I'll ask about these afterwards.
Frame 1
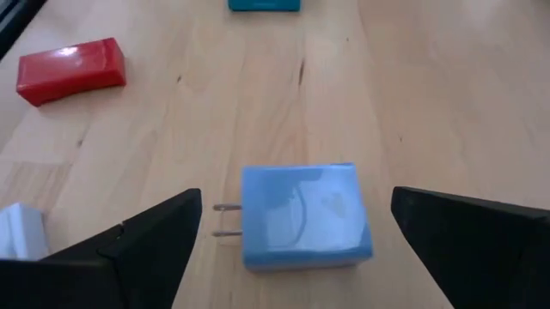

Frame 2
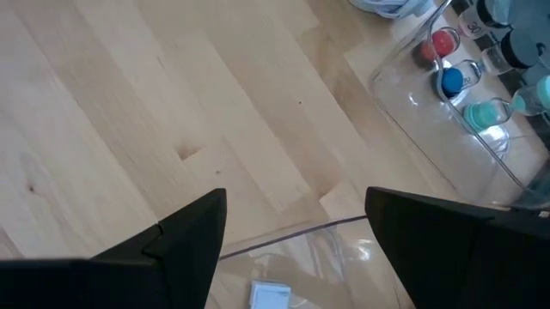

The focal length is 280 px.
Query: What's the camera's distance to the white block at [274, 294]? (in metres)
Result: Depth: 0.254 m.
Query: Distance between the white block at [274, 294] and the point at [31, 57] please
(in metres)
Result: Just about 0.302 m.
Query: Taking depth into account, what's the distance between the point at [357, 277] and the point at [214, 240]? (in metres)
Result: The distance is about 0.262 m.
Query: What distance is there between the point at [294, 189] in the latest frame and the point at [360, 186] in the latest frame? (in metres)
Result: Around 0.083 m, point to point.
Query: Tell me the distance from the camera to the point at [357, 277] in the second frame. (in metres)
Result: I'd say 0.303 m.
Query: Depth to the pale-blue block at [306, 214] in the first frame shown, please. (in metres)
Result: Around 0.123 m.
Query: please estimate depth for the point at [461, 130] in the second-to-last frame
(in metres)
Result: Approximately 0.179 m.
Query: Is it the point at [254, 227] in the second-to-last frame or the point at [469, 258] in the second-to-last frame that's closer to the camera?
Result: It looks like the point at [469, 258] in the second-to-last frame is nearer.
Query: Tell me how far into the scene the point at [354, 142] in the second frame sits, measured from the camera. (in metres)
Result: Depth: 0.335 m.
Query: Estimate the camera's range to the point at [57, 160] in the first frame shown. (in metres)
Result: Its depth is about 0.169 m.
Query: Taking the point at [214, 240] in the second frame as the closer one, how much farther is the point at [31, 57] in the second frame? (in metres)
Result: 0.154 m more distance.
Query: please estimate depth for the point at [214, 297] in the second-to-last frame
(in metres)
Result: Looks like 0.131 m.
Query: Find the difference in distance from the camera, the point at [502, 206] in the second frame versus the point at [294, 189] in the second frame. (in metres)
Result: I'd say 0.093 m.
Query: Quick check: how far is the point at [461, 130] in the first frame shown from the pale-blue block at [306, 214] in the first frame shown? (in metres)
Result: Estimated: 0.126 m.
